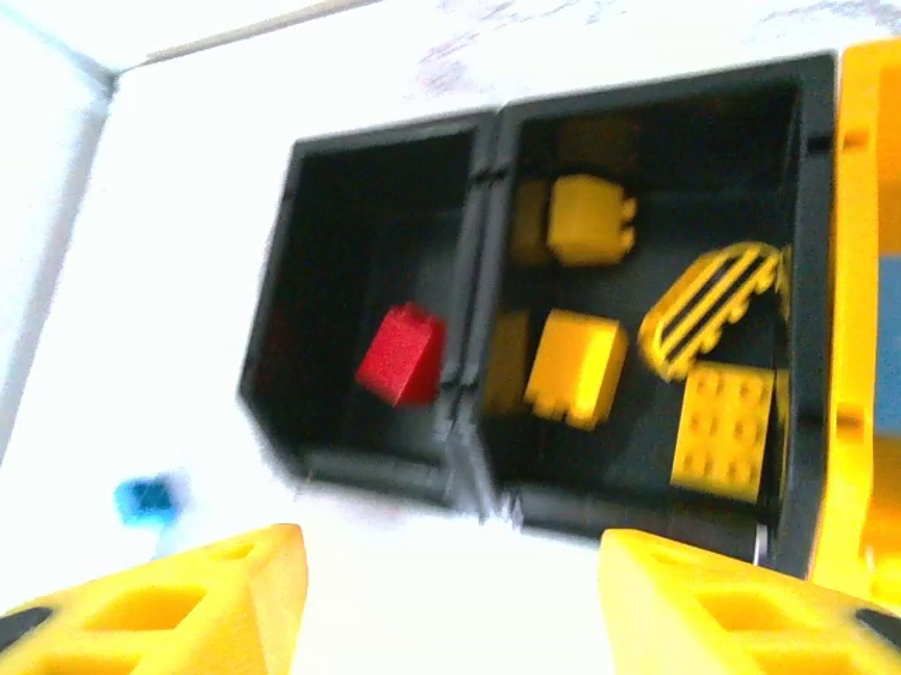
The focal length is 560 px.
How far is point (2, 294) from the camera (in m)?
0.538
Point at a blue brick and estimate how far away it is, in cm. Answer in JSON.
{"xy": [145, 502], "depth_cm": 36.6}
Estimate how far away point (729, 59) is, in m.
0.277
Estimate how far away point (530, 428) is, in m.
0.257
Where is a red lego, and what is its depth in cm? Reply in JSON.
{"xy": [401, 362], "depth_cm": 28.1}
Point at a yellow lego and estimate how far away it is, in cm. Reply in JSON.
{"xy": [724, 421], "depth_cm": 22.1}
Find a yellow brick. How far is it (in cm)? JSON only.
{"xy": [593, 210], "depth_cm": 25.9}
